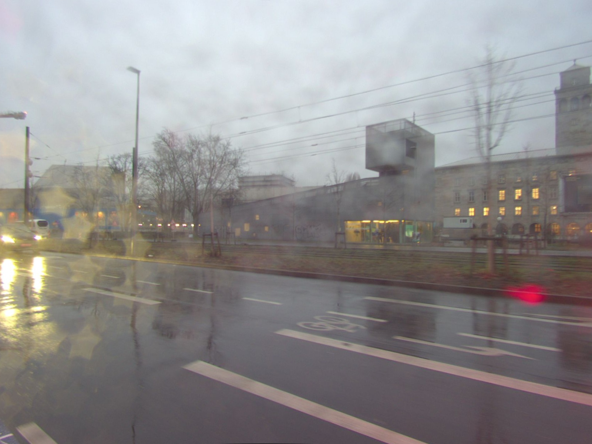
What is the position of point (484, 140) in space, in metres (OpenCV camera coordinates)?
(4.75, -1.99, 9.72)

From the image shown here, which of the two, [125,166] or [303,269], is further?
[125,166]

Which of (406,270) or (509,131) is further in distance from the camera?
(406,270)

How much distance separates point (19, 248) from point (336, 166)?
1926cm

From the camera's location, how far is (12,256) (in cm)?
1930

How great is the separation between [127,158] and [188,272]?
6673 centimetres

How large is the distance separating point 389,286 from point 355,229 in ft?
118

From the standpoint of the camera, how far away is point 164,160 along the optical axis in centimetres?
5889

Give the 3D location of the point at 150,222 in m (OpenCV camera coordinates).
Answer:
(-28.25, 0.12, 69.75)

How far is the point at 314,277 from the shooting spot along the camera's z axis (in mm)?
10223

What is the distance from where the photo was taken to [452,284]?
28.1ft

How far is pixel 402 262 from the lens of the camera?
44.6 ft

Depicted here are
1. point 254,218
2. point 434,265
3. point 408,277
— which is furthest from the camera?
point 254,218

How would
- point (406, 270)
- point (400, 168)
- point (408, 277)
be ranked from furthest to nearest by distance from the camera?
point (400, 168), point (406, 270), point (408, 277)

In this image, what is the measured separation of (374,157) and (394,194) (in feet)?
16.2

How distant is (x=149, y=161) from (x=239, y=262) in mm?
52201

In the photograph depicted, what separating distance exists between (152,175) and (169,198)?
965cm

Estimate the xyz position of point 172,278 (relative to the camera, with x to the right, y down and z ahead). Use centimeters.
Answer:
(-352, 156, 1026)

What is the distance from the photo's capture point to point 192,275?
35.4ft

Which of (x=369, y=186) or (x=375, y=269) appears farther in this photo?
(x=369, y=186)

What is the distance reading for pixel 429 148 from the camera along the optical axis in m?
47.1

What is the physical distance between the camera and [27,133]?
3018 cm

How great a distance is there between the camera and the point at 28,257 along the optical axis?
58.9ft
